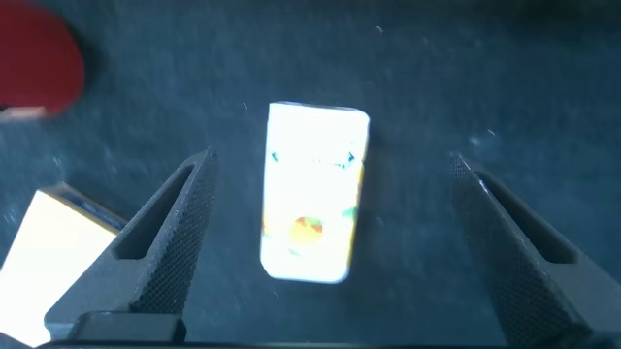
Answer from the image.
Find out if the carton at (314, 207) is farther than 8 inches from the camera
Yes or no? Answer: no
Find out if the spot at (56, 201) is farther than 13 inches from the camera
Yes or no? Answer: no
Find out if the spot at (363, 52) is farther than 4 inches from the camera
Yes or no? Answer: yes
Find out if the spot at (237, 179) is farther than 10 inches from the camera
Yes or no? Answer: no
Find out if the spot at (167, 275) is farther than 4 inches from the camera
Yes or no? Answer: no
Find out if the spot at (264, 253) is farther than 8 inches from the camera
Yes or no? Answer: no
